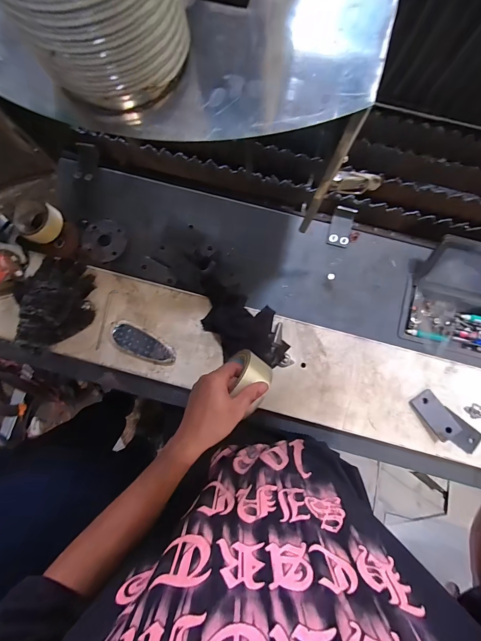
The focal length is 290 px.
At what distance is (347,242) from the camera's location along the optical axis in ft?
2.339

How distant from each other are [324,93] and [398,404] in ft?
2.026

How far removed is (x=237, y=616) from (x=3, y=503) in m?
0.455

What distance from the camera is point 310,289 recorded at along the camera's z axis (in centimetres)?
71.1

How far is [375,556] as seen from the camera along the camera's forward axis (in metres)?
0.294

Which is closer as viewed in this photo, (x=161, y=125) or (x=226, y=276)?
(x=161, y=125)

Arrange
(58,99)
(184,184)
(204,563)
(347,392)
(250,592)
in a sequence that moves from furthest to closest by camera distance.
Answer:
(184,184) > (347,392) > (58,99) > (204,563) > (250,592)

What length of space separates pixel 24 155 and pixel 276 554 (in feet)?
2.629

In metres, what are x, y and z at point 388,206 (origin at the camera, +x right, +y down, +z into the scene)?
(0.370, -0.286, 0.734)

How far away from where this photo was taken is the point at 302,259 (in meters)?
0.719

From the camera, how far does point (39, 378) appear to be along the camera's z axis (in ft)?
4.896

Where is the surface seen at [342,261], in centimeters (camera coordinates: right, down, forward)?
(24.4, -14.4, 70.8)

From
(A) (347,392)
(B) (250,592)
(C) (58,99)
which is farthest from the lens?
(A) (347,392)

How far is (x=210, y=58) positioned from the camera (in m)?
0.290

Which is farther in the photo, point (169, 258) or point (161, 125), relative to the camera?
point (169, 258)

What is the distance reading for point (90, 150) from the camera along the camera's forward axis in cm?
74.6

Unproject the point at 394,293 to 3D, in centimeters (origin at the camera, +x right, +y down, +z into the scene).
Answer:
(36.5, -6.4, 70.4)

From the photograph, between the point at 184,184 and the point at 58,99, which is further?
the point at 184,184

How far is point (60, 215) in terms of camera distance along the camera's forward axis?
2.275ft

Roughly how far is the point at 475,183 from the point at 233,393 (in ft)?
2.859

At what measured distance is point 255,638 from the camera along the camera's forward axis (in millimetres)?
206

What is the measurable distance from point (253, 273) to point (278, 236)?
117 millimetres

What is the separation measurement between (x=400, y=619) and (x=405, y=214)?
2.495ft
